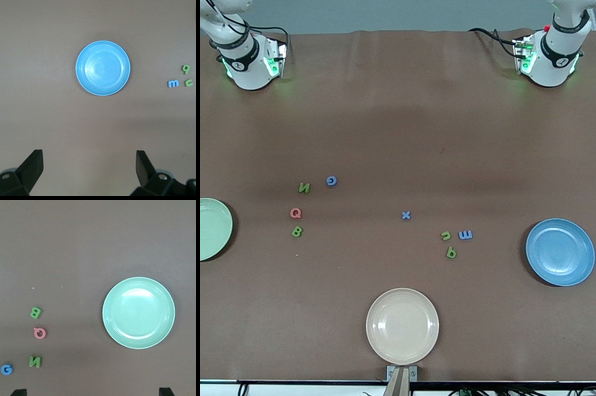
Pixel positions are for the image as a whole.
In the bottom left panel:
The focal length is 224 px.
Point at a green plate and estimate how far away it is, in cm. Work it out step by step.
Position in the image: (138, 313)
Edges: (102, 313), (175, 313)
Apparent size = 175 - 102 = 73 px
Real size ~ 19.8 cm
Distance from the camera = focal length * real size / apparent size = 224 * 19.8 / 73 = 60.8 cm
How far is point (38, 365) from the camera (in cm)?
64.8
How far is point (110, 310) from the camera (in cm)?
62.5
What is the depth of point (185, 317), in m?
0.63
